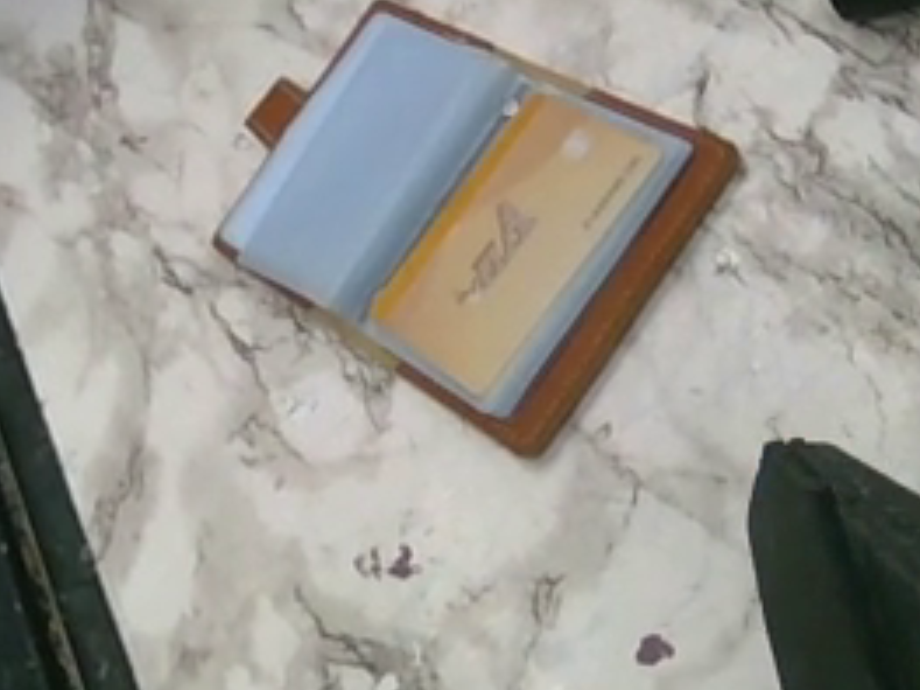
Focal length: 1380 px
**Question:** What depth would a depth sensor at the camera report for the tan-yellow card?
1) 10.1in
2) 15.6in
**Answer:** 2

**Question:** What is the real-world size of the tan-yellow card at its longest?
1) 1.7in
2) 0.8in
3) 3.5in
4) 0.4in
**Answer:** 3

